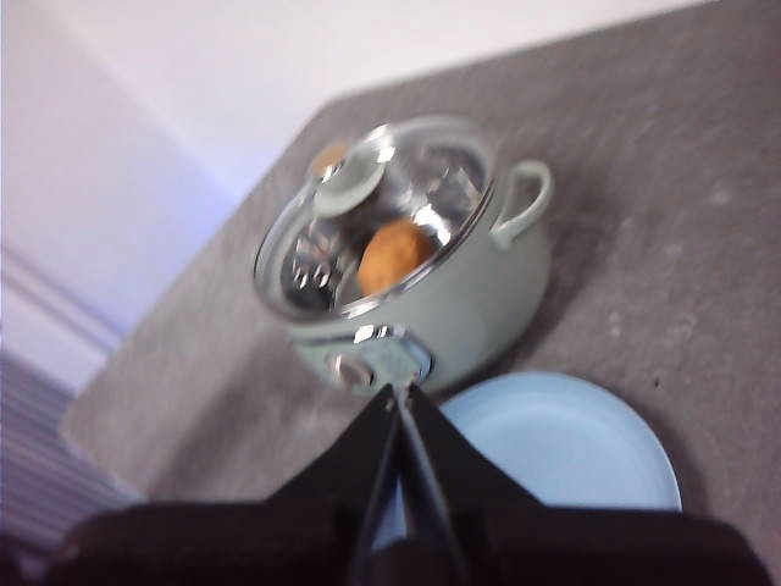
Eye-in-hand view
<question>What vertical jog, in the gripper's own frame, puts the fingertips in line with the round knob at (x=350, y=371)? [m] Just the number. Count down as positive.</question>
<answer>0.138</answer>
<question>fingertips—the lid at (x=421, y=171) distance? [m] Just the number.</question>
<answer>0.424</answer>
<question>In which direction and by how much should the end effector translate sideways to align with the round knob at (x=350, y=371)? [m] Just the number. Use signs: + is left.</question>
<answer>0.037</answer>
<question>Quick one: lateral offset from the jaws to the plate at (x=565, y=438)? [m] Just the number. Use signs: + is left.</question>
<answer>-0.117</answer>
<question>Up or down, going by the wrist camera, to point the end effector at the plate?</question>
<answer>down</answer>
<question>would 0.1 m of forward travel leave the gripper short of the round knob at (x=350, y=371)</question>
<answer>yes</answer>
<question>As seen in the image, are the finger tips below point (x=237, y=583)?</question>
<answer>no</answer>
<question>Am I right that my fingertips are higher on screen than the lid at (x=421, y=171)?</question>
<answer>no</answer>
